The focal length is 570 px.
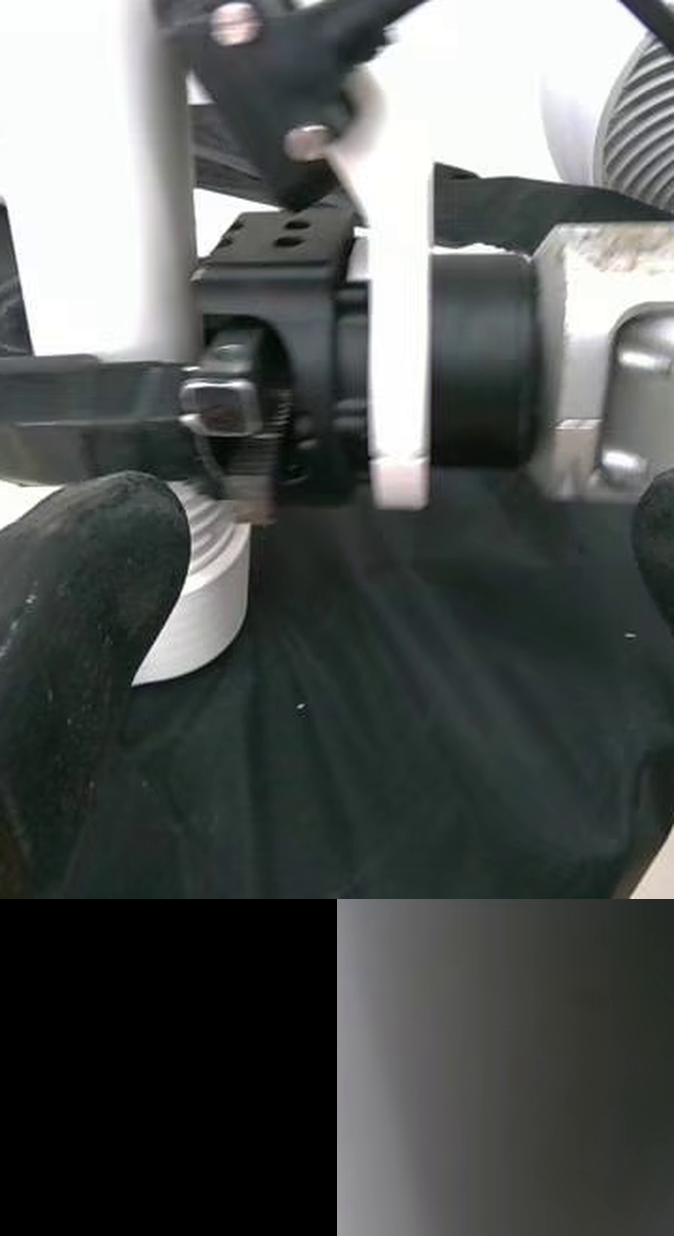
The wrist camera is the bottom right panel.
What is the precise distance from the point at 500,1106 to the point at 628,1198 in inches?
0.57

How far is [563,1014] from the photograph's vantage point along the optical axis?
43 millimetres

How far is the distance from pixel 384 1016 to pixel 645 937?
0.021 m

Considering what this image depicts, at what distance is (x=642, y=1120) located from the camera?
0.154ft

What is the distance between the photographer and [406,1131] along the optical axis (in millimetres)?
49

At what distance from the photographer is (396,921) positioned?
4.3 centimetres

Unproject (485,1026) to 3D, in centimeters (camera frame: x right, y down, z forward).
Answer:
(-0.2, -0.3, 4.4)

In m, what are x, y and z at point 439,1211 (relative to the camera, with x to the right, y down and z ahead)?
(-0.006, 0.013, 0.051)

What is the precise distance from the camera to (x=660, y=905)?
0.133ft

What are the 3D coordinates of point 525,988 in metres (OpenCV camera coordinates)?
(0.001, -0.006, 0.043)

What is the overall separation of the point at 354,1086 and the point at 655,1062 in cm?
2.5

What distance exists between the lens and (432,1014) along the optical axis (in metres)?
0.044

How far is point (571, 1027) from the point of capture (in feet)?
0.143

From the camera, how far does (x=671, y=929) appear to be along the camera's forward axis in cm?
4.1

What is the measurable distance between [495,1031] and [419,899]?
0.011 m

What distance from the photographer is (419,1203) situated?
51 mm
